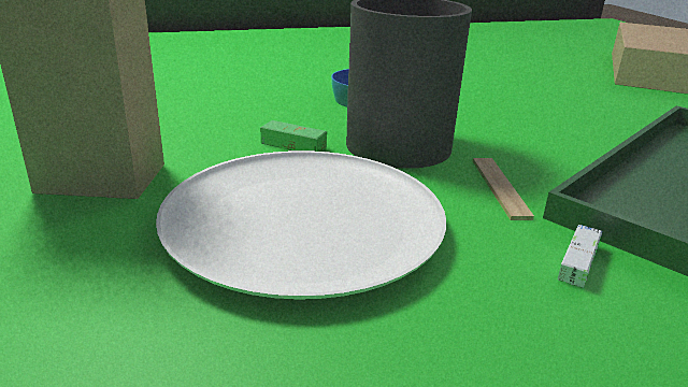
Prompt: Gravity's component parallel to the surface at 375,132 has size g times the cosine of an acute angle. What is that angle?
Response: 0 degrees

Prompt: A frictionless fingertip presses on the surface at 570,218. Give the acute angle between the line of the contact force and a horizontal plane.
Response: 0 degrees

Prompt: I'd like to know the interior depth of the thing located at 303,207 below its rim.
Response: 1.1cm

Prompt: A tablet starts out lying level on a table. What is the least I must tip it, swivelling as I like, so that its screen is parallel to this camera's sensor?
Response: 62 degrees

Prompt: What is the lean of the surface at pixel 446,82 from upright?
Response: 1 degree

